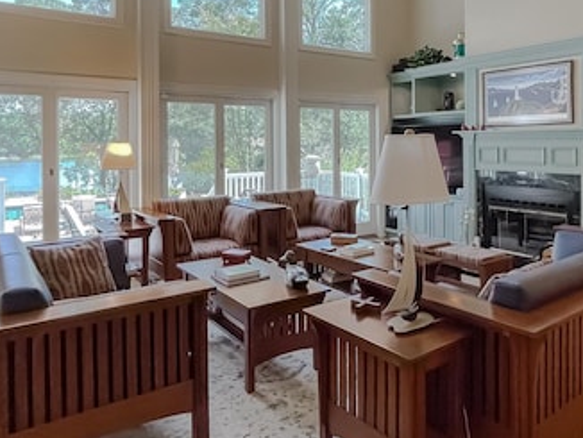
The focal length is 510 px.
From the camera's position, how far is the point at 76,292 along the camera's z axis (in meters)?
3.26

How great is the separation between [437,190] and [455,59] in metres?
4.61

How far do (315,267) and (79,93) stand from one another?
3.02 metres

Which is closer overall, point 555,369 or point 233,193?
point 555,369

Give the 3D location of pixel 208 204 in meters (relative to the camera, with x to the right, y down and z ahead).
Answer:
(-0.87, -0.19, 5.59)

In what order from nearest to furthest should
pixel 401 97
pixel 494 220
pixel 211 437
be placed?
1. pixel 211 437
2. pixel 494 220
3. pixel 401 97

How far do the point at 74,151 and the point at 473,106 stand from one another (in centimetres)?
454

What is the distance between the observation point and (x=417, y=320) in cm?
213

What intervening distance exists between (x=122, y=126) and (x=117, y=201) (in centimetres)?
101

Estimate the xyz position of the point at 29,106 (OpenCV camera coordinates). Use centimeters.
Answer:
(-255, -114, 508)

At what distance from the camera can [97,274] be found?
3.34 m

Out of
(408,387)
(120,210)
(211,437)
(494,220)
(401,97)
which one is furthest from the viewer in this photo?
(401,97)

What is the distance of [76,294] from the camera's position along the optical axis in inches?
128

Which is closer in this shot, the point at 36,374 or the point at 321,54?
the point at 36,374

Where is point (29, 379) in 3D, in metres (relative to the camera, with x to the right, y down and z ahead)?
(-1.03, 0.61, 2.23)

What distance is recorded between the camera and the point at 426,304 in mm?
2226

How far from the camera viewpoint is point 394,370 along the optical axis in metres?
2.03

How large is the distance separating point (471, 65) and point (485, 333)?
457cm

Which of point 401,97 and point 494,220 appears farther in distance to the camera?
point 401,97

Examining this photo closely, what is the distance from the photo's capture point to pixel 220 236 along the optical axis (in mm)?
5578

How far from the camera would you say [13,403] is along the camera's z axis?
7.28 feet

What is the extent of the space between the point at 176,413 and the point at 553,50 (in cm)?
481

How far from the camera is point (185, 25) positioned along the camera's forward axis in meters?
5.87
